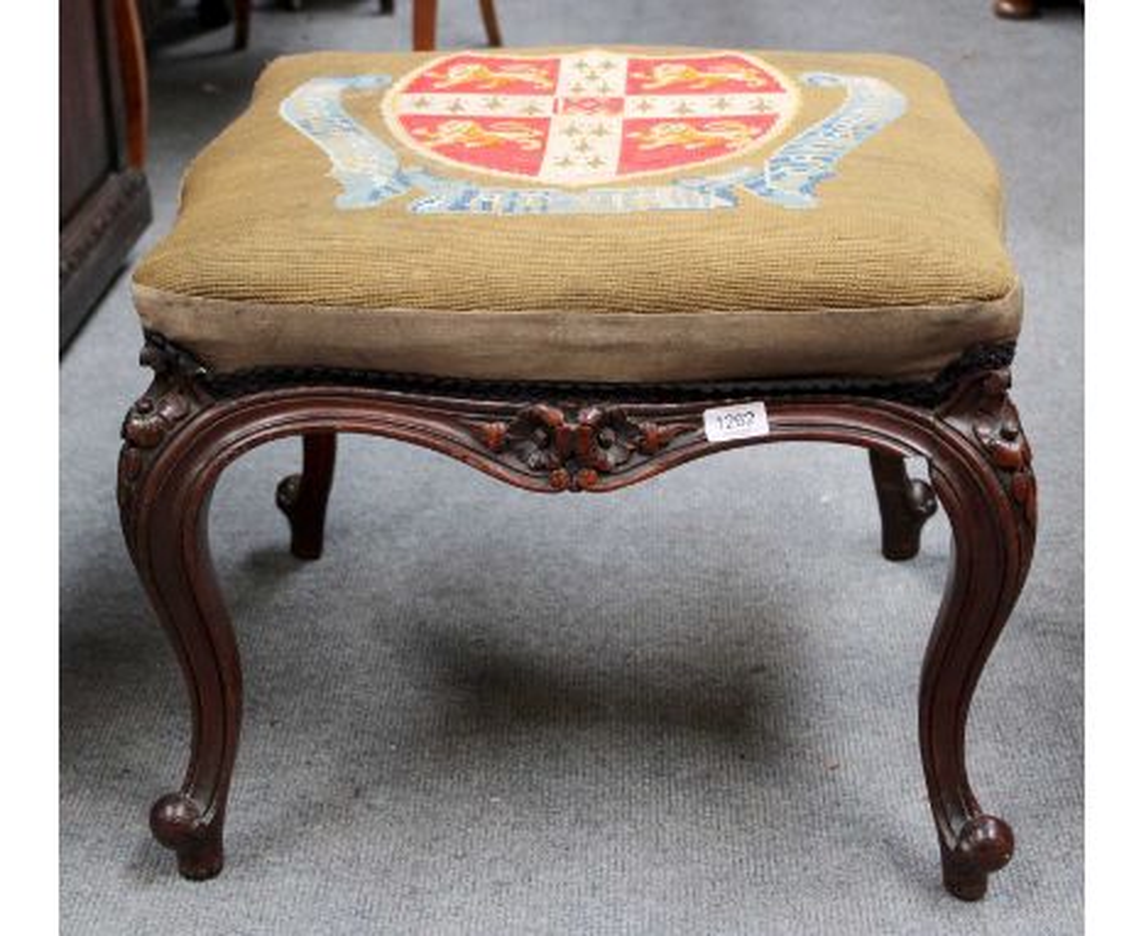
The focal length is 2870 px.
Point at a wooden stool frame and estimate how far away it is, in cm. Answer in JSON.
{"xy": [574, 461], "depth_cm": 172.9}
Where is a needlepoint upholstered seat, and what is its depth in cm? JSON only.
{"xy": [584, 319], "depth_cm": 167.8}
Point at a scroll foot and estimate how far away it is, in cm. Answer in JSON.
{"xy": [189, 836], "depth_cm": 183.4}
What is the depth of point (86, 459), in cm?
237.0
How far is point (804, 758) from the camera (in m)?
1.964
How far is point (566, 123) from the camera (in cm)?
188.6
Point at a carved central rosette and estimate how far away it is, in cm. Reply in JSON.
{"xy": [576, 442], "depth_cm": 171.8}
